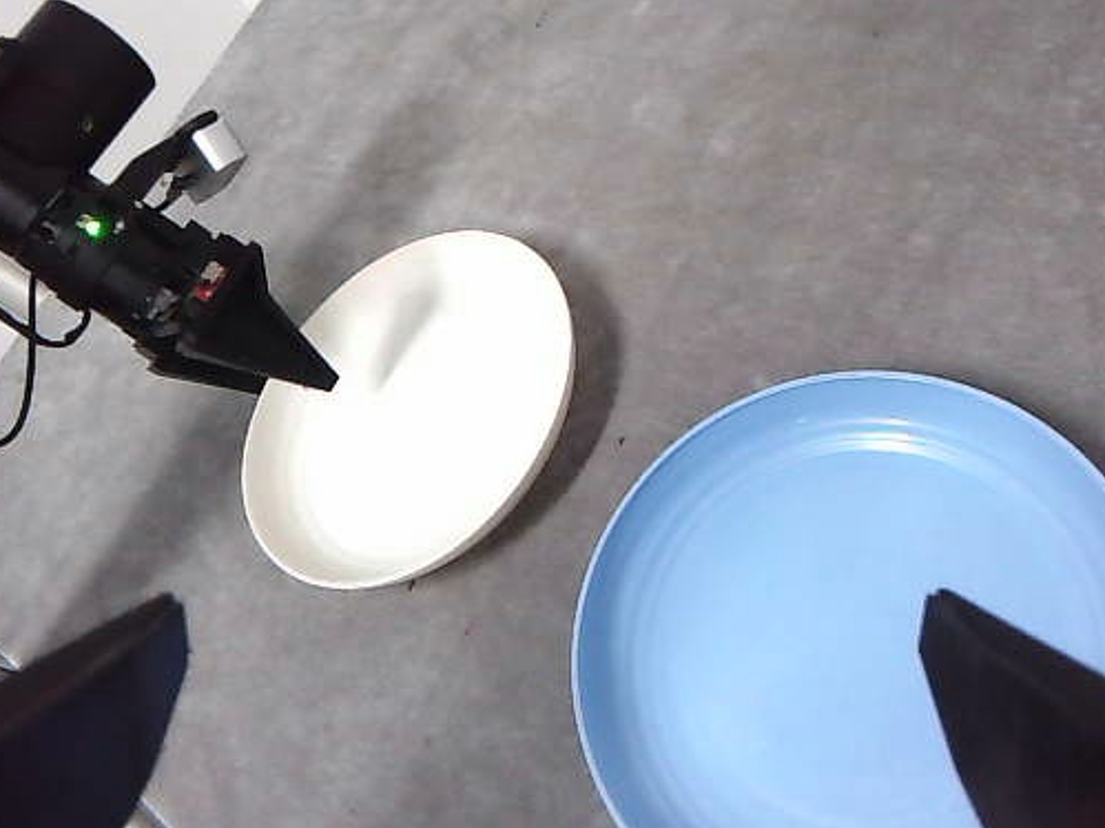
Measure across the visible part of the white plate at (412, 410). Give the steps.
Real size: about 19.8 cm
Opposite edges: (307, 584), (519, 241)
Size in the image = sqrt((519 - 307)^2 + (584 - 241)^2) = 403 px
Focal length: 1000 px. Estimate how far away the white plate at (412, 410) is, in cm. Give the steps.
Depth = focal length * real size / size in the image = 1000 * 19.8 / 403 = 49.1 cm
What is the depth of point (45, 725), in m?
0.094
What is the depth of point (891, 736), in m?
0.336
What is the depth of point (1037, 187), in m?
0.412
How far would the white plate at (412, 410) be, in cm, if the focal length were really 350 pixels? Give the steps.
Depth = focal length * real size / size in the image = 350 * 19.8 / 403 = 17.2 cm
